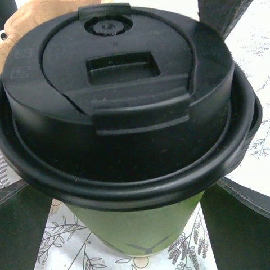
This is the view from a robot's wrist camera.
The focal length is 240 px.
> Figure out the distance from the fingertips to the takeout coffee at (118, 101). Measure in meters. Use a full sentence.
The distance from the fingertips to the takeout coffee at (118, 101) is 0.092 meters.
